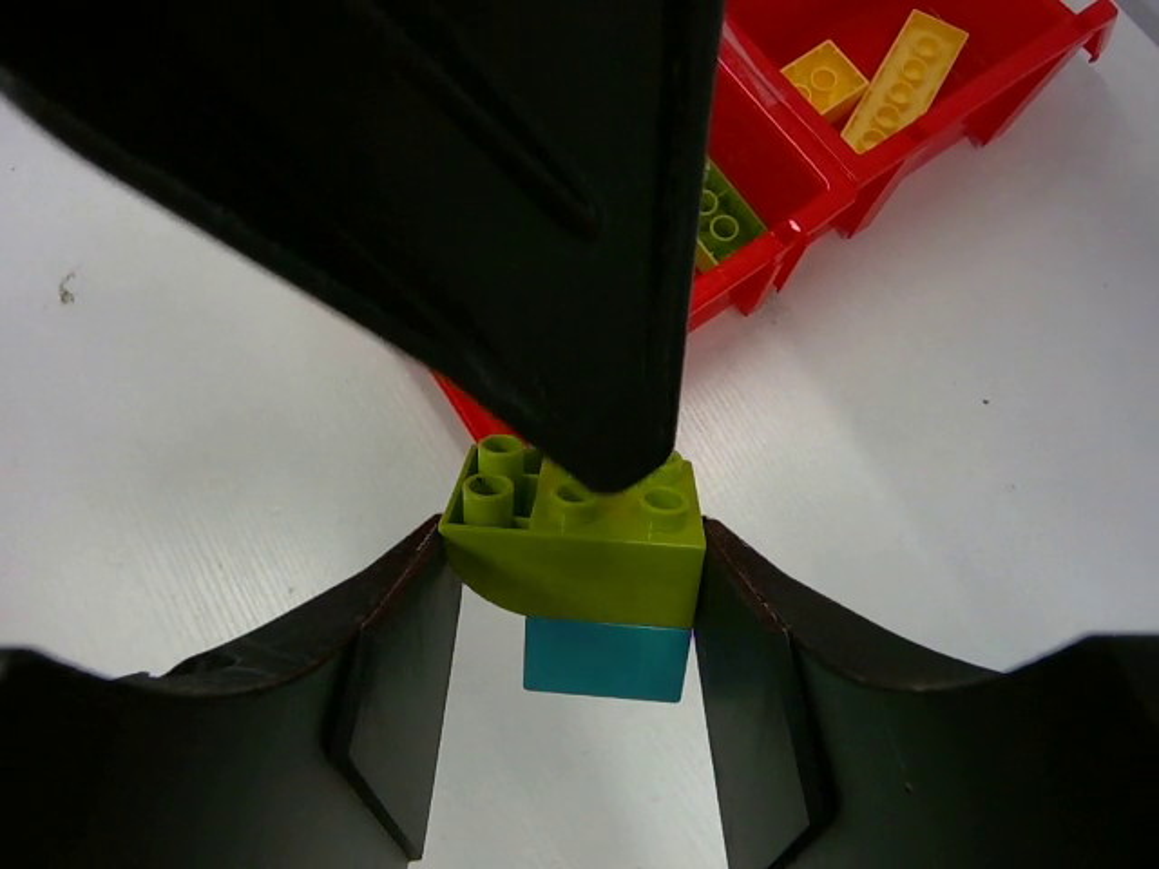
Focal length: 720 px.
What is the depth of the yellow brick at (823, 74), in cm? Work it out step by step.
Physical size ≈ 3.4 cm
Opposite edges: (804, 55), (853, 104)
Size in pixels = sqrt((853 - 804)^2 + (104 - 55)^2) = 69 px
Depth = focal length * physical size / size in pixels = 720 * 3.4 / 69 = 35.5 cm
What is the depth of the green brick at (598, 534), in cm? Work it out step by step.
Physical size ≈ 4.6 cm
Opposite edges: (443, 519), (704, 545)
Size in pixels = sqrt((704 - 443)^2 + (545 - 519)^2) = 262 px
Depth = focal length * physical size / size in pixels = 720 * 4.6 / 262 = 12.6 cm
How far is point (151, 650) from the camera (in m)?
0.320
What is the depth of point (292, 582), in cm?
32.5
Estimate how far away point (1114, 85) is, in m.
0.370
